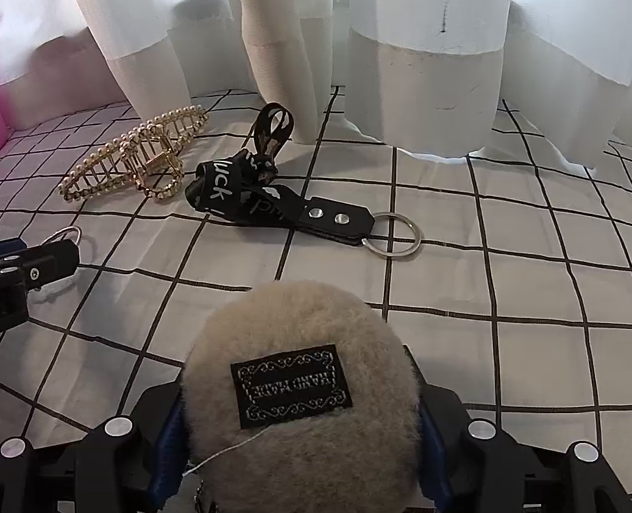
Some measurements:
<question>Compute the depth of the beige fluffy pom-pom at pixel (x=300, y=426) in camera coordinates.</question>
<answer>0.08 m</answer>
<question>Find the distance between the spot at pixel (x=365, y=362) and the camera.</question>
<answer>0.09 m</answer>
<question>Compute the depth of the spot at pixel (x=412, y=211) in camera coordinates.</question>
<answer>0.18 m</answer>
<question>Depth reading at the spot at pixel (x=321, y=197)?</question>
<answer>0.20 m</answer>
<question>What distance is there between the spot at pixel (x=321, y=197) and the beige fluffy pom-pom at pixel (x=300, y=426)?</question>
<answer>0.14 m</answer>
